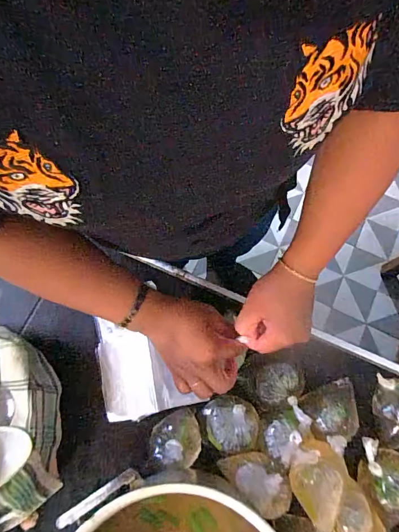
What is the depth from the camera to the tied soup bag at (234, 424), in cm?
49.3
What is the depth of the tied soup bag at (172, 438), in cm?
48.1
